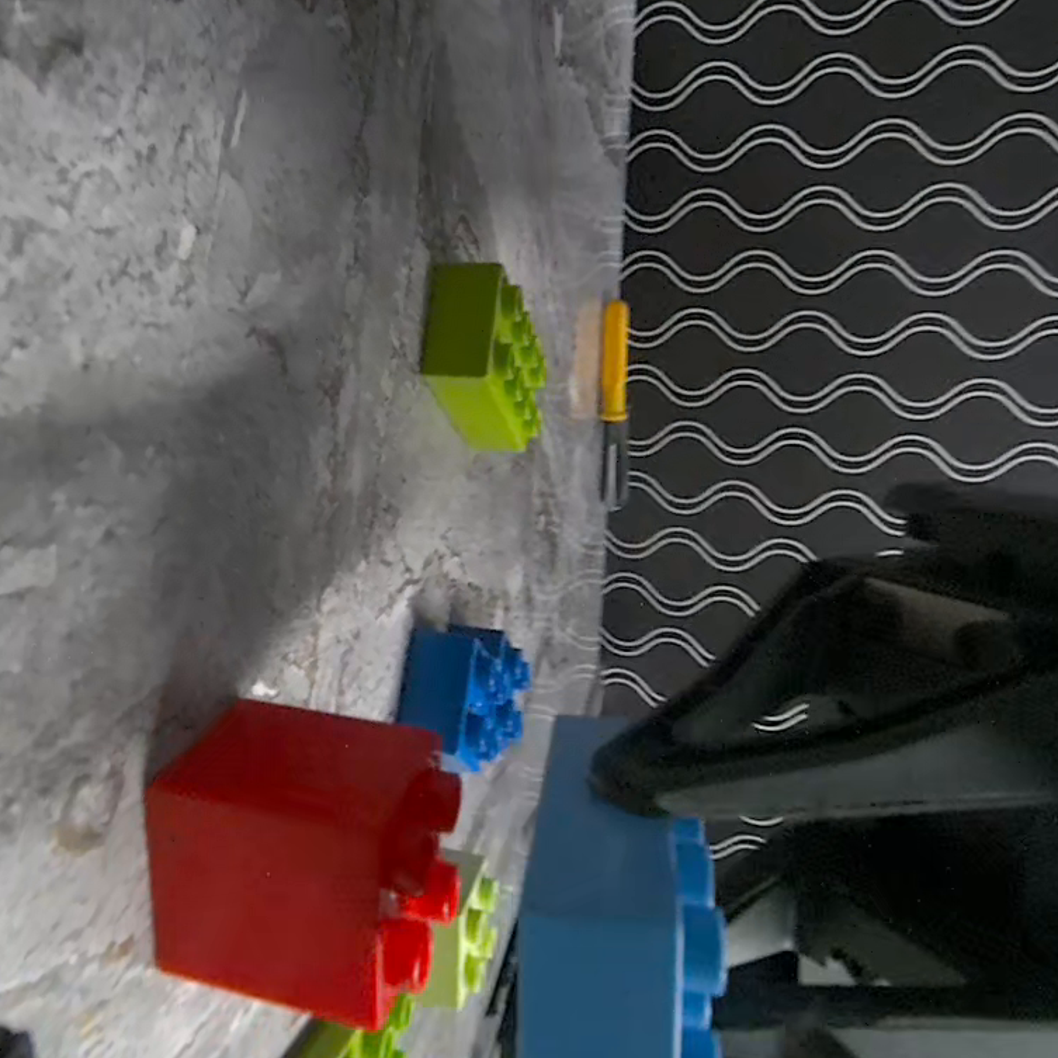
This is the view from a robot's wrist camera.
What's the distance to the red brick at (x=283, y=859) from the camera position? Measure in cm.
Approximately 14.0 centimetres
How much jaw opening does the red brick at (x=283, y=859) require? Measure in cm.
Approximately 4.3 centimetres
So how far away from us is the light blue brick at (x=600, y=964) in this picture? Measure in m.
Approximately 0.128 metres
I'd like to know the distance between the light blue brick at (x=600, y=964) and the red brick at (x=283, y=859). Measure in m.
Approximately 0.047 metres
